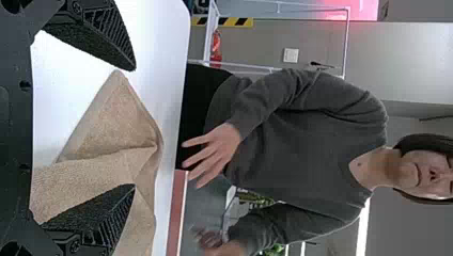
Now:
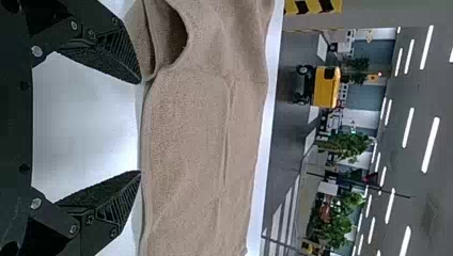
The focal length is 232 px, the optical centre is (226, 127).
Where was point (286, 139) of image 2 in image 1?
[207, 195]
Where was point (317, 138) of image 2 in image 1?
[238, 189]
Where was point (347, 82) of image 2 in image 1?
hidden
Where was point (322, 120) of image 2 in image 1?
hidden
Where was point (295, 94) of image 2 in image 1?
hidden
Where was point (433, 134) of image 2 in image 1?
hidden
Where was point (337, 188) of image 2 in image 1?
hidden
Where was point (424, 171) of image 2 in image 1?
hidden
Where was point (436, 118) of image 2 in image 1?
hidden
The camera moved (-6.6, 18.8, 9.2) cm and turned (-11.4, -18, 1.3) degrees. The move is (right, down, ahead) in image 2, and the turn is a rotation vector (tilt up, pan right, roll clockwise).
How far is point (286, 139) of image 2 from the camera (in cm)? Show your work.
Match in image 1: (207, 195)
Lens distortion: small
With the camera's turn undone = (207, 195) rotated by (11.4, 18, -1.3) degrees = (282, 147)
Shift in y = 147 - 139 = 8 px, too small to triangulate
Depth ~ 455.8 cm
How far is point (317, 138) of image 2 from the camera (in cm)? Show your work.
Match in image 1: (238, 189)
Lens distortion: small
With the camera's turn undone = (238, 189) rotated by (11.4, 18, -1.3) degrees = (314, 142)
Shift in y = 142 - 138 = 4 px, too small to triangulate
Depth ~ 908.9 cm
